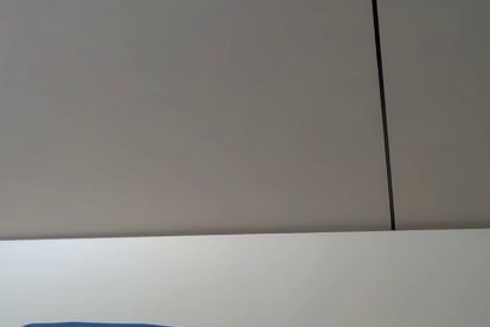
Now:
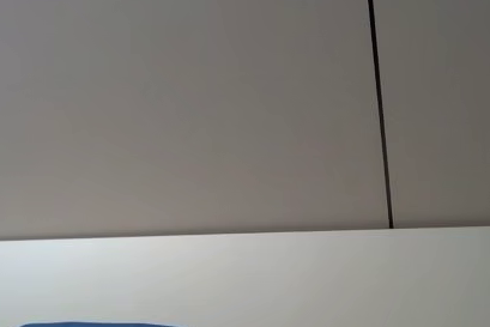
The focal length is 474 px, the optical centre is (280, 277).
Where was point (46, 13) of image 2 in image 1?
[49, 13]
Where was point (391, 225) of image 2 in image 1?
[393, 227]
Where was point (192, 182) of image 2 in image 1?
[194, 183]
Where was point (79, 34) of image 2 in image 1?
[83, 34]
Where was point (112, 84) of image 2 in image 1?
[115, 84]
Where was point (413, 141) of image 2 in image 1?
[416, 143]
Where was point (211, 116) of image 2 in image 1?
[214, 117]
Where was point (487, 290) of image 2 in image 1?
[489, 292]
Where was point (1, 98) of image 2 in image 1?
[4, 98]
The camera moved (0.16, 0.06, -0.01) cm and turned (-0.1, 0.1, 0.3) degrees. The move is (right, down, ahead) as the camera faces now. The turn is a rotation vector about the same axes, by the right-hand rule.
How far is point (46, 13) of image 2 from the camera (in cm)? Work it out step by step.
Match in image 1: (49, 13)
Lens distortion: small
Without the rotation = (49, 13) rotated by (0.1, -0.1, -0.3) degrees = (46, 13)
Disparity in x = 46 - 46 = 0 px, too small to triangulate
Depth by eye ≈ 50.3 cm
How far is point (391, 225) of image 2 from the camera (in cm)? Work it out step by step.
Match in image 1: (393, 227)
Lens distortion: small
Without the rotation = (393, 227) rotated by (0.1, -0.1, -0.3) degrees = (392, 226)
Disparity in x = 392 - 391 = 1 px, too small to triangulate
Depth by eye ≈ 55.8 cm
